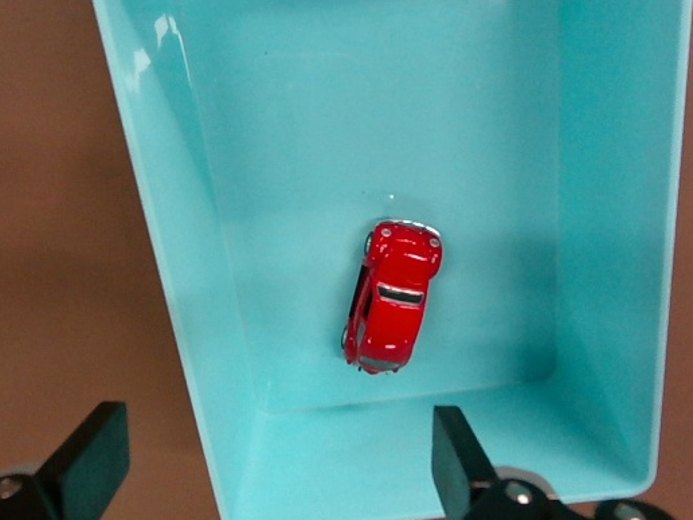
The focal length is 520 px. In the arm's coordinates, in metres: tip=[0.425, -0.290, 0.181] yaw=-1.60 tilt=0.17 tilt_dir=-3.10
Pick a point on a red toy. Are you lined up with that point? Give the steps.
Red toy: pixel (403, 253)
Where the gripper would land: (296, 240)
Error right in the image: about 0.067 m
Error up in the image: about -0.003 m
Image right, in the arm's axes = (cos(yaw), sin(yaw)) = (cos(-1.60), sin(-1.60)) = (-0.029, -1.000)
Image up, in the arm's axes = (-sin(yaw), cos(yaw)) = (1.000, -0.029)
Move = error right * image right + error up * image up = 0.067 * (-0.029, -1.000) + (-0.003) * (1.000, -0.029) = (-0.005, -0.067) m
New position = tip + move = (0.425, -0.290) + (-0.005, -0.067) = (0.420, -0.357) m
Length of the move = sqrt((-0.005)^2 + (-0.067)^2) = 0.067 m
Lined up (within 0.02 m)? 0.067 >= 0.02, so no
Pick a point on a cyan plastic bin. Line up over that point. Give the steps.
Cyan plastic bin: pixel (466, 70)
Where the gripper would land: (296, 240)
Error right in the image: about 0.105 m
Error up in the image: about 0.106 m
Image right, in the arm's axes = (cos(yaw), sin(yaw)) = (cos(-1.60), sin(-1.60)) = (-0.029, -1.000)
Image up, in the arm's axes = (-sin(yaw), cos(yaw)) = (1.000, -0.029)
Move = error right * image right + error up * image up = 0.105 * (-0.029, -1.000) + 0.106 * (1.000, -0.029) = (0.103, -0.108) m
New position = tip + move = (0.425, -0.290) + (0.103, -0.108) = (0.528, -0.398) m
Length of the move = sqrt(0.103^2 + (-0.108)^2) = 0.149 m
Lined up before the move (within 0.02 m)? 0.149 >= 0.02, so no
